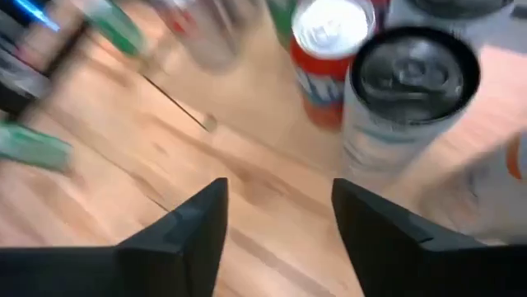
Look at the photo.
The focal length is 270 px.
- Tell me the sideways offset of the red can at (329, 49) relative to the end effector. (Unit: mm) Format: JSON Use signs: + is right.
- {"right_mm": 30}
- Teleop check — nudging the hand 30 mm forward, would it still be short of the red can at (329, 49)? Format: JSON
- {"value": true}
